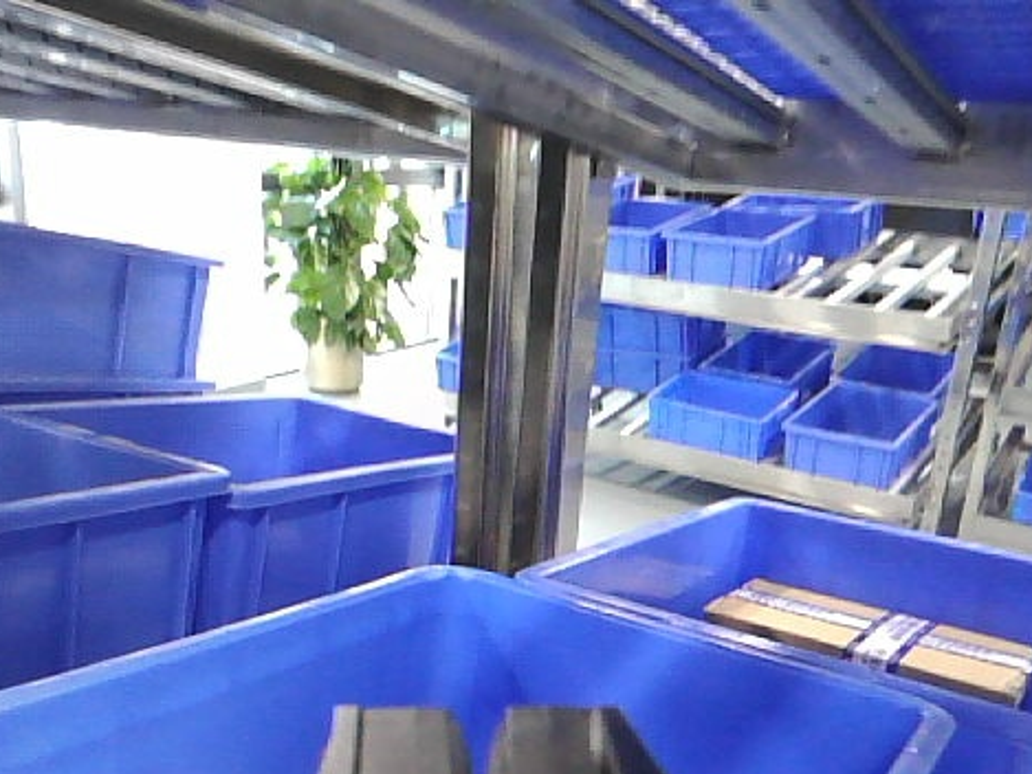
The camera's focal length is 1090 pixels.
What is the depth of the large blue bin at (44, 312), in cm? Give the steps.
Physical size ≈ 17.2 cm
Edges: (33, 391), (56, 234)
Size in pixels = √((56 − 33)² + (391 − 234)²) = 159 px
Distance = focal length × physical size ÷ size in pixels = 1090 × 17.2 ÷ 159 = 117.9 cm
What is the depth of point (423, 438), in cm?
123.9
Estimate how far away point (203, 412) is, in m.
1.220
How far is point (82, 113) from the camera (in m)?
1.343
